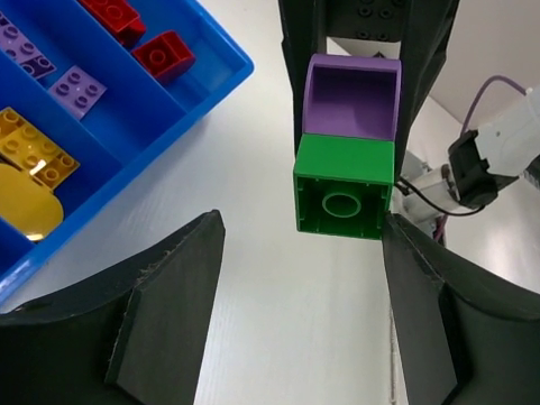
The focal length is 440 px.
Query: Which way would a fan aimed from the green lego at [344, 194] at the yellow disc at [7, 204] push the air, right or left as seen by the camera?
1) right
2) left
Result: 2)
Query: If this photo were rotated a quarter turn counterclockwise, would the green lego at [344, 194] end up below or above the yellow lego at [26, 146]?
1) below
2) above
Result: 2)
Query: A rangefinder aimed at the yellow disc at [7, 204] accidentally measured the green lego at [344, 194] instead. Is the resulting reading for the yellow disc at [7, 204] too high or too low?
1) too low
2) too high
Result: 1)
Query: If a background remover erased everything farther away than the nearer of the green lego at [344, 194] and the yellow disc at [7, 204], would the green lego at [344, 194] be erased?
1) no
2) yes
Result: 1)
Query: If the camera rolled a full turn around its lens axis, which side of the image would the yellow lego at [26, 146] be on, left or right?
1) left
2) right
Result: 1)
